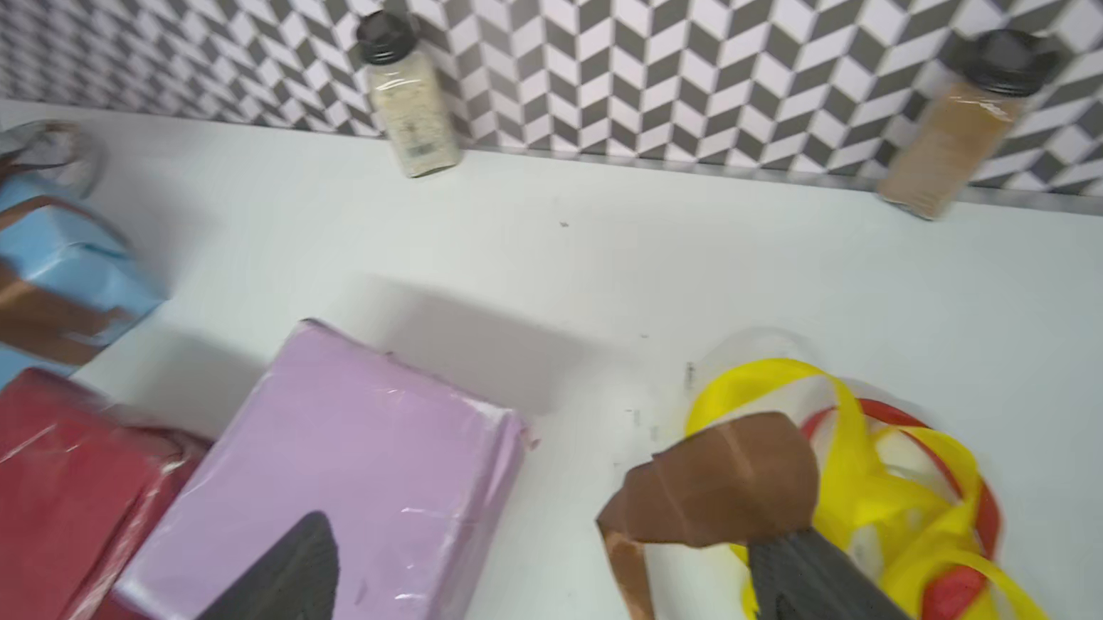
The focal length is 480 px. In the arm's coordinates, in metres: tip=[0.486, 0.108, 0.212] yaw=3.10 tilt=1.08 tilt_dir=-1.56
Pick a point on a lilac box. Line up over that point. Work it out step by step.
Lilac box: pixel (356, 443)
Spot straight below the gripper: (549, 586)
Gap right in the image ≈ -0.086 m
Gap up in the image ≈ 0.048 m
Image right, in the arm's axes = (cos(yaw), sin(yaw)) = (cos(3.10), sin(3.10)) = (-0.999, 0.042)
Image up, in the arm's axes = (-sin(yaw), cos(yaw)) = (-0.042, -0.999)
Move = gap right × image right + gap up × image up = -0.086 × (-0.999, 0.042) + 0.048 × (-0.042, -0.999) = (0.084, -0.052) m
New position = tip + move = (0.486, 0.108) + (0.084, -0.052) = (0.570, 0.056) m
Length of the move = √(0.084² + (-0.052)²) = 0.099 m
Lined up already (within 0.02 m)? 0.099 ≥ 0.02, so no
